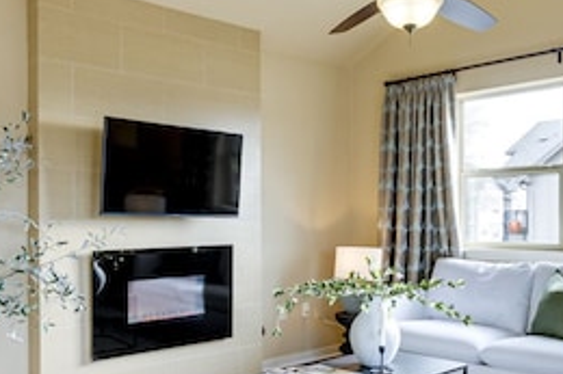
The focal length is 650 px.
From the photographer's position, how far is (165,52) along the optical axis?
462cm

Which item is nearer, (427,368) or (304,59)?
(427,368)

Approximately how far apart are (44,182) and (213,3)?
1.76 metres

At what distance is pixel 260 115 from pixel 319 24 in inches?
34.3

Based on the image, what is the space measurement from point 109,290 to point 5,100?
1.29 meters

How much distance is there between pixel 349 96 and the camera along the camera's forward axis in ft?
20.1

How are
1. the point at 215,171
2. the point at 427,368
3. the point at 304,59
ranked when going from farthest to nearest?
1. the point at 304,59
2. the point at 215,171
3. the point at 427,368

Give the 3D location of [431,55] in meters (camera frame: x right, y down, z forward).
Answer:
(1.26, -1.08, 5.46)

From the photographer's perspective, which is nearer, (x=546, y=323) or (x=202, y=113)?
(x=546, y=323)

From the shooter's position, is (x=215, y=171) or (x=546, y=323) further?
(x=215, y=171)

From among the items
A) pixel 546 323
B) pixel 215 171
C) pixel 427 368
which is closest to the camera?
pixel 427 368

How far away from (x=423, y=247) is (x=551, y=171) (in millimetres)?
1156

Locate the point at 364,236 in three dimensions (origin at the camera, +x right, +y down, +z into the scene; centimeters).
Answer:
(78, 47, 591)

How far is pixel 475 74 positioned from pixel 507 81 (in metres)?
0.29

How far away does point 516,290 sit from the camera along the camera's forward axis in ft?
14.1

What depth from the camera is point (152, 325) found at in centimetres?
436

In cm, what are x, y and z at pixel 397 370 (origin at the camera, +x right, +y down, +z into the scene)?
(57, 91, 309)

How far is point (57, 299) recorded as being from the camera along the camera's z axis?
395 centimetres

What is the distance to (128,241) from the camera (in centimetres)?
432

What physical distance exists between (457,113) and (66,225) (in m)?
3.17

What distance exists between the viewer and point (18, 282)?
12.8 feet

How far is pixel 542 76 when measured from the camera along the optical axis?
4.71m

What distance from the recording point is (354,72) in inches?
241
